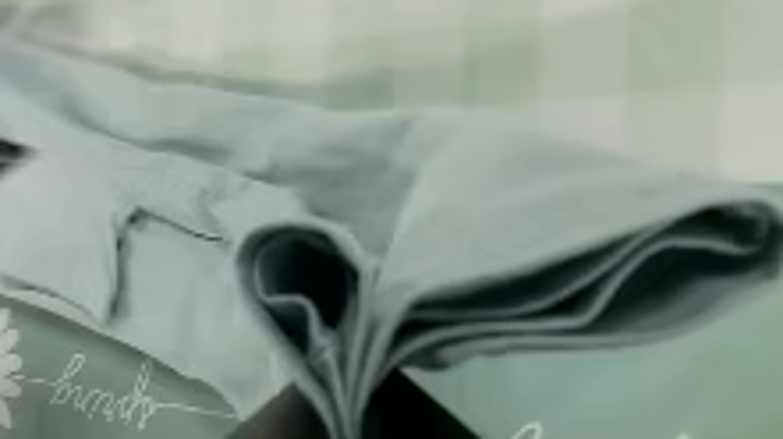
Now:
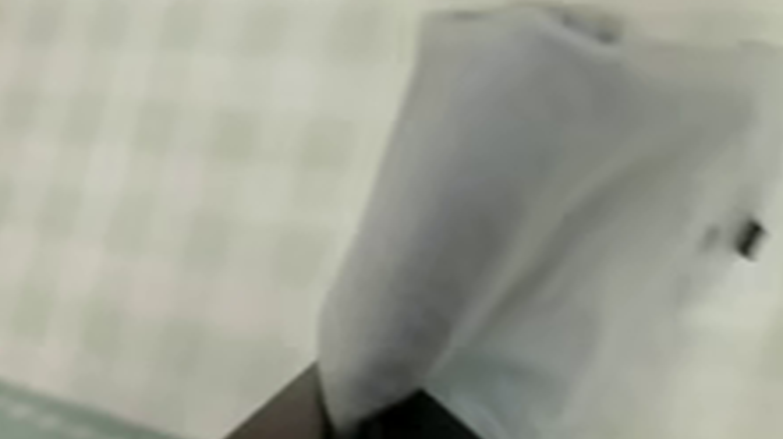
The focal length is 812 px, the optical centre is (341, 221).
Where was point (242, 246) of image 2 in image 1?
out of view
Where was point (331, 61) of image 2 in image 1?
out of view
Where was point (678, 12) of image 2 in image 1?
out of view
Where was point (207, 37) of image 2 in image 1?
out of view
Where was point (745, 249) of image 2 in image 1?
out of view
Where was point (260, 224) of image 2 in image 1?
out of view
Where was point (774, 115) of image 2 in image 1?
out of view
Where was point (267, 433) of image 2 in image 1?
on the gripper
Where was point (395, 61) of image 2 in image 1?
out of view
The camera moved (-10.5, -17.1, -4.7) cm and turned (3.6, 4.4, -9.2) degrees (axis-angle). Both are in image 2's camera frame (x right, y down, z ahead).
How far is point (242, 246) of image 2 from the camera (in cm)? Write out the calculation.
Match in image 1: out of view, so can't triangulate
Depth by eye ≈ 59.7 cm
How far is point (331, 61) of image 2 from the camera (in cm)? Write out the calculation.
Match in image 1: out of view, so can't triangulate
Depth by eye ≈ 57.8 cm
